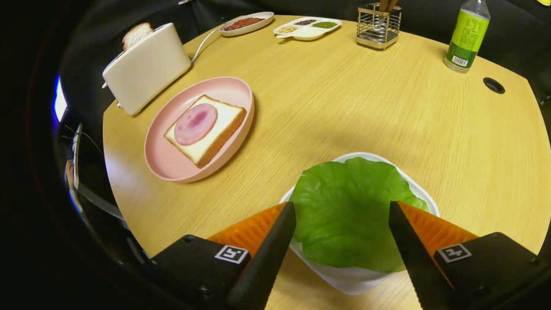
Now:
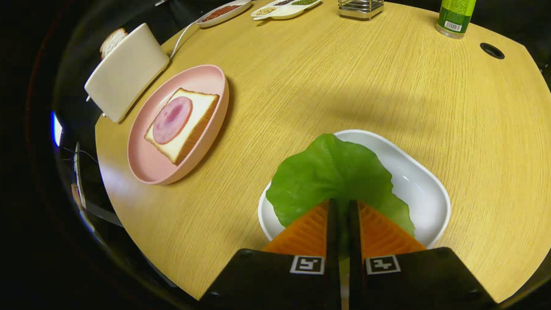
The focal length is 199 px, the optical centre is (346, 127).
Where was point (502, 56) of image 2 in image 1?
[502, 90]
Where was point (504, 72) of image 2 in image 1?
[502, 106]
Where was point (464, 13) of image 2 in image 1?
[471, 48]
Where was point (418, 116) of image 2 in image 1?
[419, 144]
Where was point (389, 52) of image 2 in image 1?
[399, 84]
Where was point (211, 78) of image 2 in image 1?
[237, 91]
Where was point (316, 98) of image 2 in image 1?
[333, 121]
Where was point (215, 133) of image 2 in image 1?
[240, 143]
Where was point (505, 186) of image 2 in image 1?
[490, 207]
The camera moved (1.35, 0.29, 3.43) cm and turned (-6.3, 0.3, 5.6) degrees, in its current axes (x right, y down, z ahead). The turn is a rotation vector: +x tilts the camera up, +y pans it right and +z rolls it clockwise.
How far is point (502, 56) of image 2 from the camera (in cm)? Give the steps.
In image 1: (502, 90)
Lens distortion: too large to triangulate
Estimated depth ≈ 29.4 cm
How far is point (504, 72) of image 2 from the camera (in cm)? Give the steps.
In image 1: (502, 106)
Lens distortion: too large to triangulate
Estimated depth ≈ 26.5 cm
